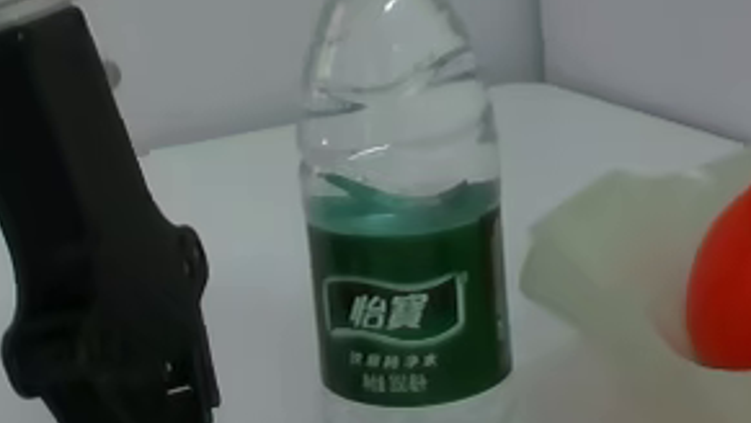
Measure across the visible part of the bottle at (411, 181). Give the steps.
True span ~ 5.7 cm
Edges: (306, 189), (499, 176)
Span in the image = sqrt((499 - 306)**2 + (189 - 176)**2) = 193 px
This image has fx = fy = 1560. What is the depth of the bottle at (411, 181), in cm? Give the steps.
Distance from the camera = focal length * true span / span in the image = 1560 * 5.7 / 193 = 46.1 cm
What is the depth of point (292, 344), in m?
0.601
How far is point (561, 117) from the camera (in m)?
0.904
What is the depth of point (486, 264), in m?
0.456
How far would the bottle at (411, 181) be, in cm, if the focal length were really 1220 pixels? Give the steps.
Distance from the camera = focal length * true span / span in the image = 1220 * 5.7 / 193 = 36.0 cm
